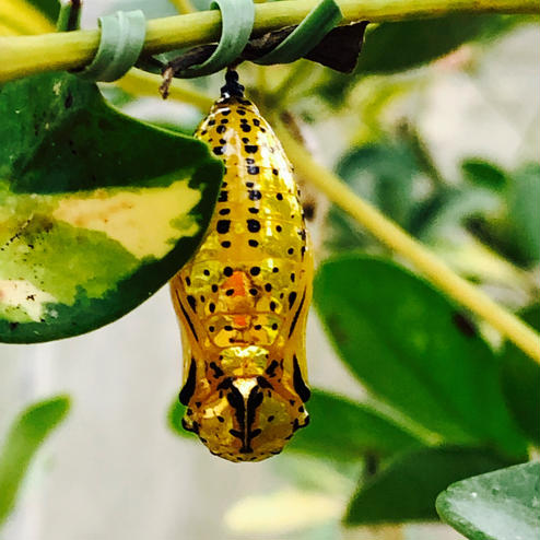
What distance separates the green leaf at (415, 352) from the camera?
Answer:
roughly 11.6 cm
